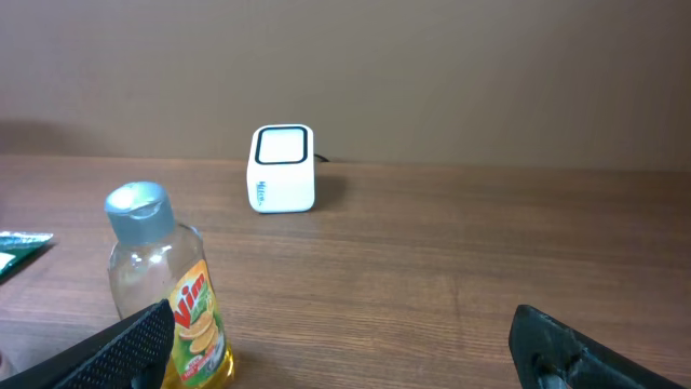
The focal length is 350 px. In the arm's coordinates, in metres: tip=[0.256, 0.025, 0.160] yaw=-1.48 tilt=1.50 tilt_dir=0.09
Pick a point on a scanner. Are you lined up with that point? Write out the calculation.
Scanner: at (282, 171)
Spot straight below the gripper: below the image
Error right in the image ≈ -0.082 m
Error up in the image ≈ 0.358 m
Image right, in the arm's axes = (cos(yaw), sin(yaw)) = (cos(-1.48), sin(-1.48)) = (0.091, -0.996)
Image up, in the arm's axes = (-sin(yaw), cos(yaw)) = (0.996, 0.091)
Move = error right · image right + error up · image up = -0.082 · (0.091, -0.996) + 0.358 · (0.996, 0.091) = (0.349, 0.114) m
Goal = tip + move = (0.256, 0.025) + (0.349, 0.114) = (0.605, 0.139) m
Length of the move = √(0.349² + 0.114²) = 0.367 m
Lined up (within 0.02 m)? 0.367 ≥ 0.02, so no
